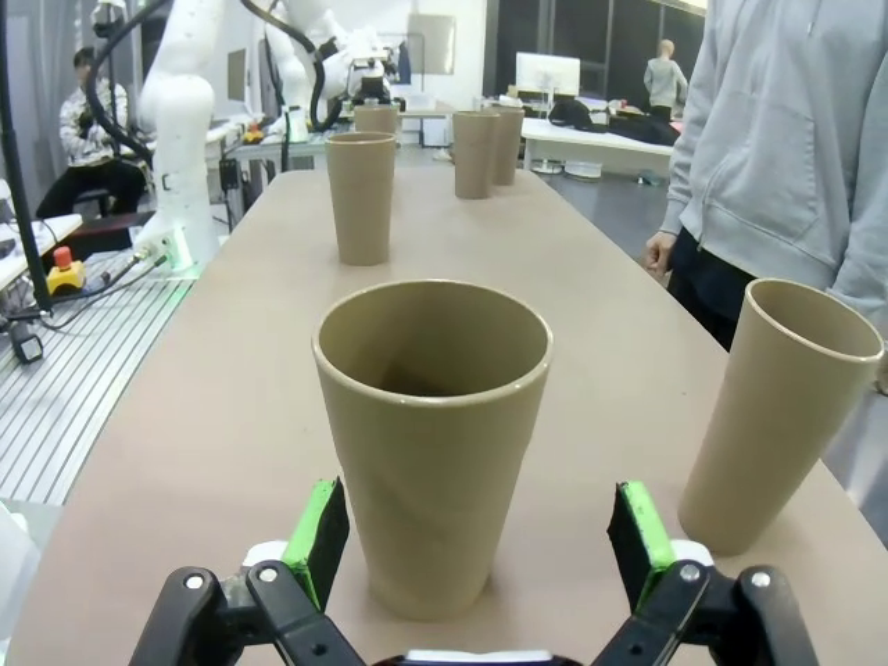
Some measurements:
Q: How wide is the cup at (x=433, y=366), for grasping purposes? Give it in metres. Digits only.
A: 0.073
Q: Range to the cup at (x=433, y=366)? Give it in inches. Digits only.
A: 9.4
